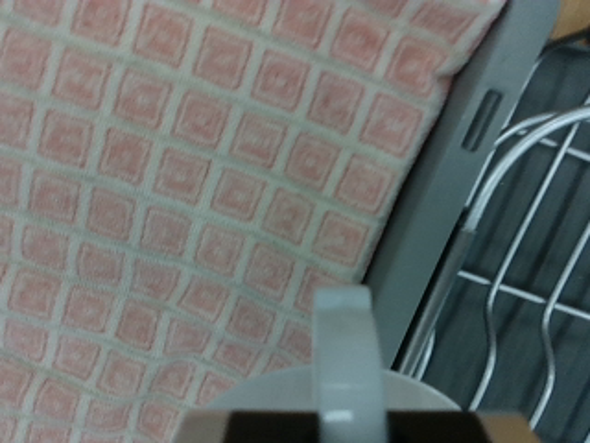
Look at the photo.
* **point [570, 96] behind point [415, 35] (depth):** 8.7 cm
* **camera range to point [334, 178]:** 20.9 cm
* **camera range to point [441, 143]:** 19.9 cm
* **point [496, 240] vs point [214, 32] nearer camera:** point [214, 32]
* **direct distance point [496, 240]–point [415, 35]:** 14.0 cm
